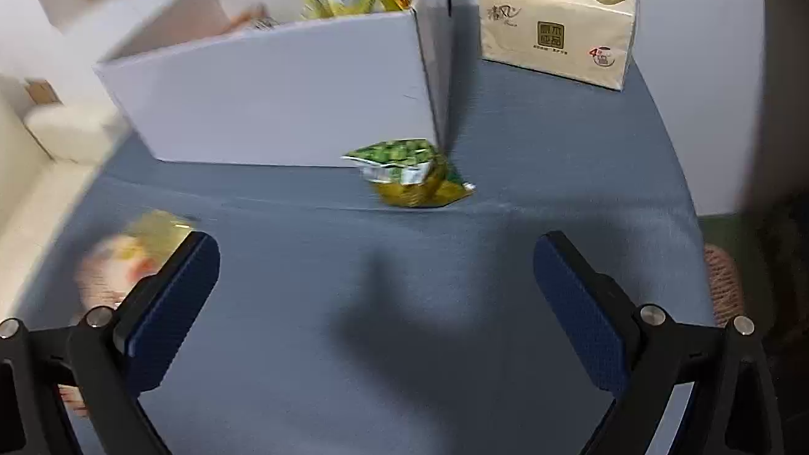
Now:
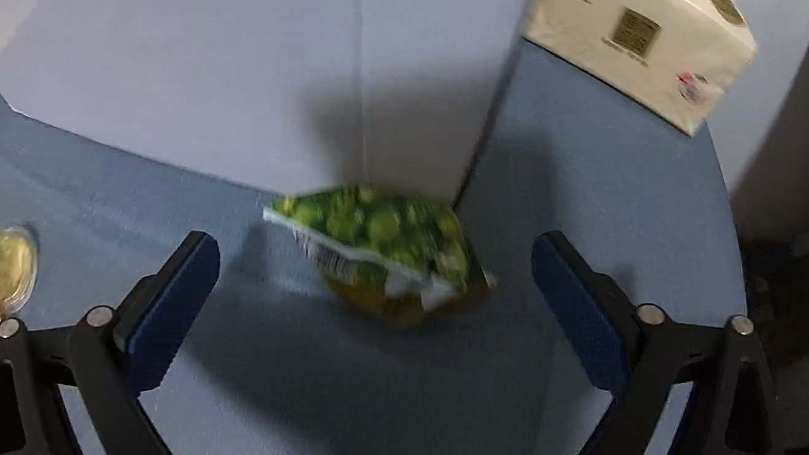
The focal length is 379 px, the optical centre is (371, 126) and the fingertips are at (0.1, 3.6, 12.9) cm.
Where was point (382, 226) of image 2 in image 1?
[397, 152]
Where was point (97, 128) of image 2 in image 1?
[235, 153]
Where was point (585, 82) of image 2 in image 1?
[535, 77]
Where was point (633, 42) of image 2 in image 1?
[552, 41]
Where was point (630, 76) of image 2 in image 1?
[561, 64]
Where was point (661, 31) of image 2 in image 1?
[565, 28]
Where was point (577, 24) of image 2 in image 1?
[516, 41]
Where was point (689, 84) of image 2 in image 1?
[599, 55]
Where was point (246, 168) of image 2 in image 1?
[325, 156]
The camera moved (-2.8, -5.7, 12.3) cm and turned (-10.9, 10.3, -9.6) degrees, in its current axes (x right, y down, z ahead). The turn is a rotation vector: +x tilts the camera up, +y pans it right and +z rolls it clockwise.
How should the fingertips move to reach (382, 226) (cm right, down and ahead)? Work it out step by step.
Match in image 1: (397, 152)
Lens distortion: small
Without the rotation = (397, 152) rotated by (10.9, -10.3, 9.6) degrees = (330, 78)
Parallax in y = 78 - 226 = -148 px
Pixels from centre = 78 - 126 = -48 px
Depth = (focal length × move down - pixels from centre × move ahead) / parallax = (379 × (-5.7) - (-48) × 12.3) / (-148) = (-2160.3 - (-590.4)) / (-148) = -1569.9 / (-148) = 10.6 cm
Right of the camera = (x - centre x) × depth / focal length = (382 - 371) × 10.6 / 379 = 0.3 cm
Down from the camera = (y - centre y) × depth / focal length = (226 - 126) × 10.6 / 379 = 2.8 cm
From the fingertips = (right, down, depth) - fingertips = (0.3, 2.8, 10.6) - (0.1, 3.6, 12.9) = (0.2, -0.8, -2.3) cm
Between the fingers? maybe
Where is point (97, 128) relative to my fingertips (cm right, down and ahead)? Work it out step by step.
Match in image 1: (235, 153)
Lens distortion: large, but it mostly cancels out here
Without the rotation = (235, 153) rotated by (10.9, -10.3, 9.6) degrees = (153, 48)
Parallax in y = 48 - 128 = -80 px
Pixels from centre = 48 - 126 = -78 px
Depth = (focal length × move down - pixels from centre × move ahead) / parallax = (379 × (-5.7) - (-78) × 12.3) / (-80) = (-2160.3 - (-959.4)) / (-80) = -1200.9 / (-80) = 15.0 cm
Right of the camera ≈ -13.4 cm
Down from the camera ≈ 0.1 cm
From the fingertips = (right, down, depth) - fingertips = (-13.4, 0.1, 15.0) - (0.1, 3.6, 12.9) = (-13.5, -3.5, 2.1) cm
Between the fingers? no
